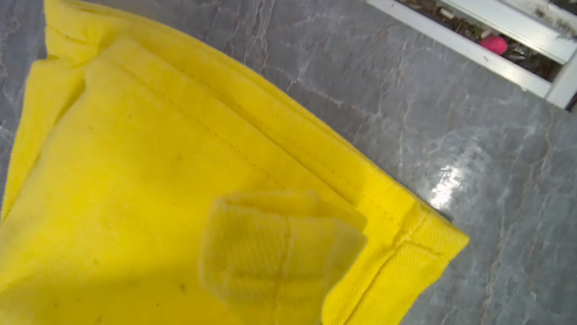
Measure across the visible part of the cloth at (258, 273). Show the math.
True size ≈ 21.2 cm
Opposite edges: (1, 216), (409, 307)
Size in the image = sqrt((409 - 1)^2 + (307 - 216)^2) = 418 px
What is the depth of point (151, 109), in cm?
13.6
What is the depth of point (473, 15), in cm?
12.5
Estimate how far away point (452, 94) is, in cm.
12.6
